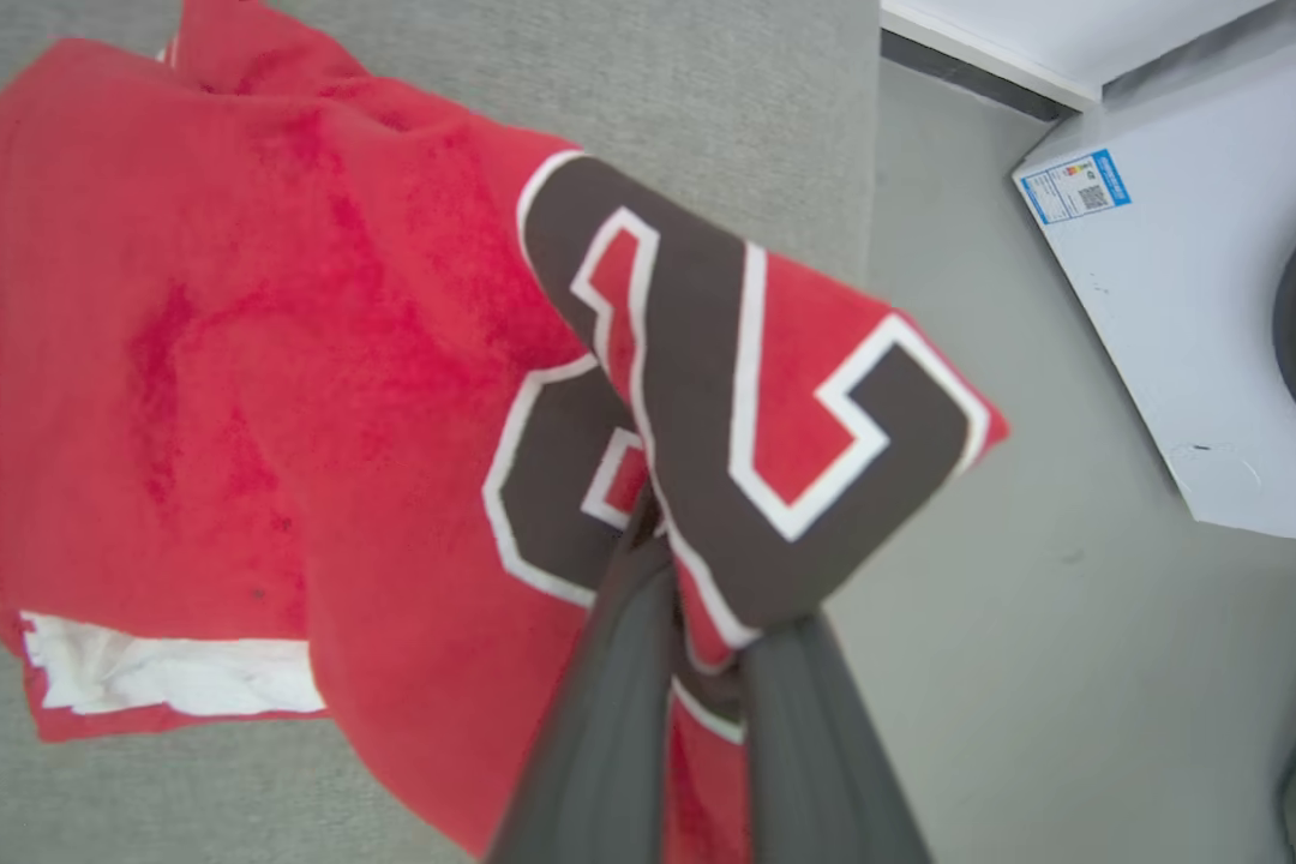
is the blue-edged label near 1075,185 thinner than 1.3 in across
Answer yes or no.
No.
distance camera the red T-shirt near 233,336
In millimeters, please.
132 mm.
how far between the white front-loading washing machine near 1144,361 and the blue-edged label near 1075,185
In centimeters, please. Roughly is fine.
27 cm.
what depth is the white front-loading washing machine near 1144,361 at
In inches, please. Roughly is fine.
31 in.
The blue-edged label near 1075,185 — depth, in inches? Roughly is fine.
28 in.
